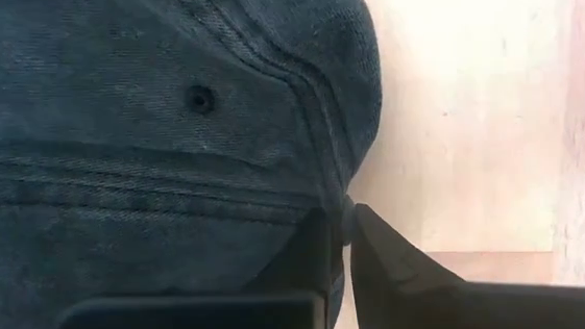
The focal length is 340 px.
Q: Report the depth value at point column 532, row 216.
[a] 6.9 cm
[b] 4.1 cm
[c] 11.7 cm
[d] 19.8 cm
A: c
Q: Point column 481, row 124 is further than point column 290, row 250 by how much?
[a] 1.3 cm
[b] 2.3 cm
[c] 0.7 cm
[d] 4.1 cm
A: d
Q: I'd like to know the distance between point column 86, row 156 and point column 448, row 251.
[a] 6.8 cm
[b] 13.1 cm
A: b
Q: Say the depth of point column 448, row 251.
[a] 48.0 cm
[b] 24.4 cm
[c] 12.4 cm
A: c
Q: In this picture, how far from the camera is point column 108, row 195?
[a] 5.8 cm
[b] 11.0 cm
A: b
